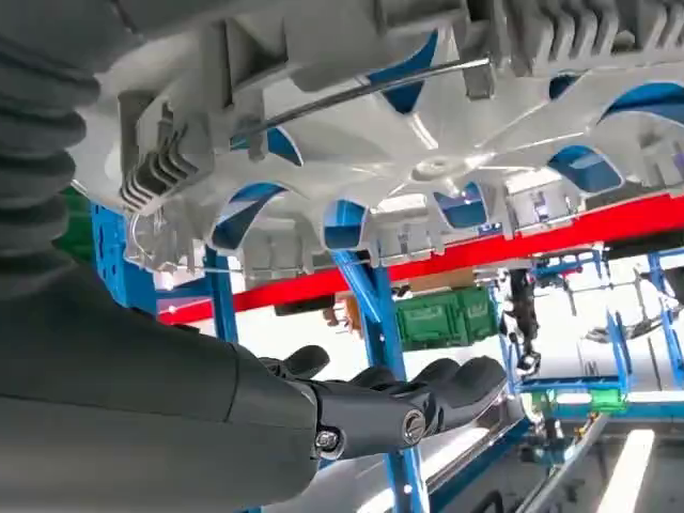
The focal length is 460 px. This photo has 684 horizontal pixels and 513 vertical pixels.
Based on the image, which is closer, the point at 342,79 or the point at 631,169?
the point at 342,79

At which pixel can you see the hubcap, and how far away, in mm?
[439,160], 275 mm

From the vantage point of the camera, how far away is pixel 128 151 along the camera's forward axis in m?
0.17

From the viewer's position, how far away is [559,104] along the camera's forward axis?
229 mm

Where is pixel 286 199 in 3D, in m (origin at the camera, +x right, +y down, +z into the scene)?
(-0.042, -0.044, 0.363)

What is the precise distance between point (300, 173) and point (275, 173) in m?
0.02

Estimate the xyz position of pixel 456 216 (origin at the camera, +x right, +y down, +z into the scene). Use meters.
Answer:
(0.109, -0.038, 0.429)

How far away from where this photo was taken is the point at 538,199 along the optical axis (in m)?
0.39

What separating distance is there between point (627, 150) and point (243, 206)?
277 millimetres

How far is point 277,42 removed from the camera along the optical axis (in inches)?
5.10

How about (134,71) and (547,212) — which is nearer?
(134,71)

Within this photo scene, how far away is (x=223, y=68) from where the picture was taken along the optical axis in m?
0.14

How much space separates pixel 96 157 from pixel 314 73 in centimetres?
14.1

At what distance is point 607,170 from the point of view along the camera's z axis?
34.0cm

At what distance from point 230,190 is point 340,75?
0.19 m

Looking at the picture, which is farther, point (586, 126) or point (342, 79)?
point (586, 126)

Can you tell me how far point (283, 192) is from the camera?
34.5cm

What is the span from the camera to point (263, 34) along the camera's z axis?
0.426 ft
